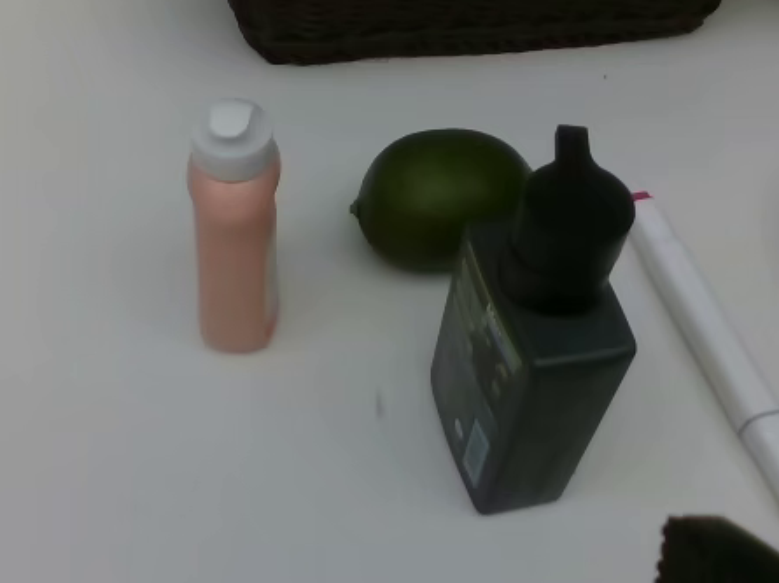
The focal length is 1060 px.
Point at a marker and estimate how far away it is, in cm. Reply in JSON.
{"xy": [753, 410], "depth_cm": 41.0}
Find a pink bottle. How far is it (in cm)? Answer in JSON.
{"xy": [235, 160], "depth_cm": 35.1}
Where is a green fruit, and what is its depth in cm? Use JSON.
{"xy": [438, 179], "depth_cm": 43.1}
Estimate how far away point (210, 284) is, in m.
0.403
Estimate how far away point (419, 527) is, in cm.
39.1
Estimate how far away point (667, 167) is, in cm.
50.5
